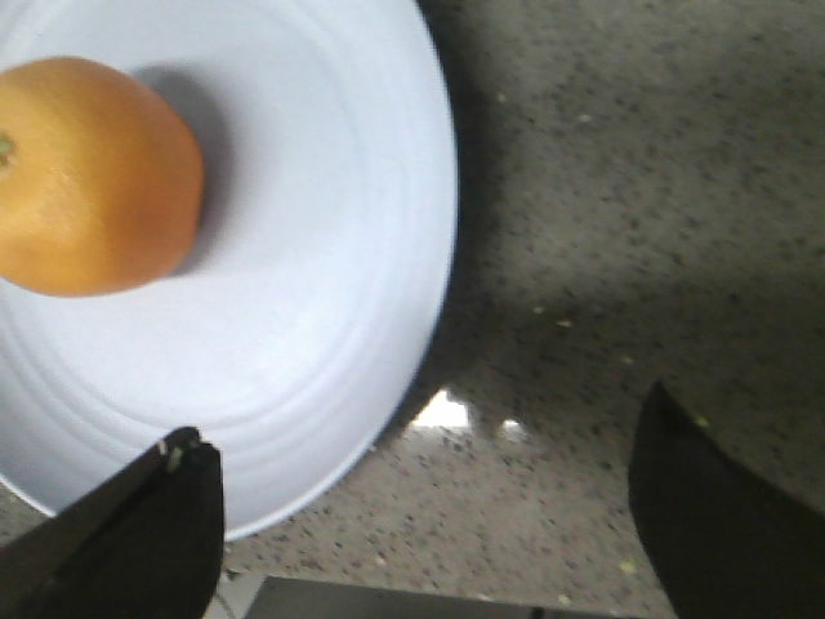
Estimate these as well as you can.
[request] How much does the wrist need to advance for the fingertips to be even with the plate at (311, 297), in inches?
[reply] 4.2in.
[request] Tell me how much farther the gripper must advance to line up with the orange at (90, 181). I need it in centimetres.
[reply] 8.0cm.
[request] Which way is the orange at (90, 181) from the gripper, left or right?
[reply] Left.
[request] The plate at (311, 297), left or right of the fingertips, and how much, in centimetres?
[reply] 3.7cm to the left.
